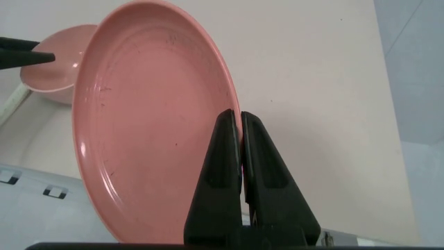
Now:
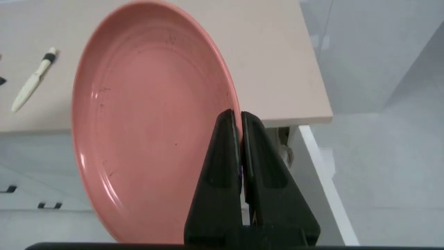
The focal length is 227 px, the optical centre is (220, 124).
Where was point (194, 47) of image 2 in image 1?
moved
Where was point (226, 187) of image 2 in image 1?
on the gripper
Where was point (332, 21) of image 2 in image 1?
[400, 38]
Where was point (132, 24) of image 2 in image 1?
moved
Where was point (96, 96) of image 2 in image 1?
moved
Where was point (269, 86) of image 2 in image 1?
[320, 153]
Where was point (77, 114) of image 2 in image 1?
moved
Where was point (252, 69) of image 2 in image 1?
[298, 118]
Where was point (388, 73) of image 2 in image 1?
out of view
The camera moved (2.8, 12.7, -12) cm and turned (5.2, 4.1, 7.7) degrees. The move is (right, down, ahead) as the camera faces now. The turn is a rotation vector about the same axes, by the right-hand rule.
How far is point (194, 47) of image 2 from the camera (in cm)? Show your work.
In image 1: it moved, so can't triangulate
Estimated depth: about 13.8 cm
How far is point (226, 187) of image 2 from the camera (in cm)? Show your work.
In image 1: it moves with the camera, so can't triangulate
Estimated depth: about 8.1 cm
